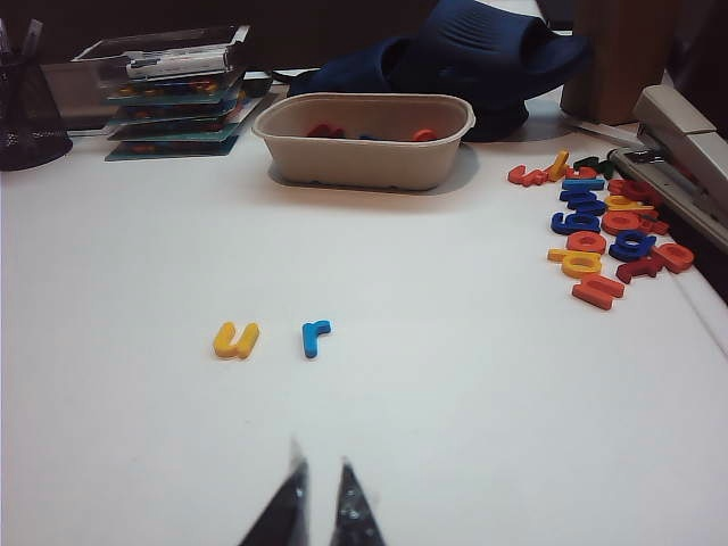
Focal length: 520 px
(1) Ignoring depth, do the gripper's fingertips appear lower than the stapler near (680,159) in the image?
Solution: yes
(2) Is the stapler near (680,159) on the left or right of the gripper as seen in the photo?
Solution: right
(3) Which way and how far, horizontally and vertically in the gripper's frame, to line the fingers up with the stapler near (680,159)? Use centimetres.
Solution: right: 22.7 cm, then down: 4.6 cm
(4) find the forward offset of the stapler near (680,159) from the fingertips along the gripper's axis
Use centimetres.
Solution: 30.6 cm
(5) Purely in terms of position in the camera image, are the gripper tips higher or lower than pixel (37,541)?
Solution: higher
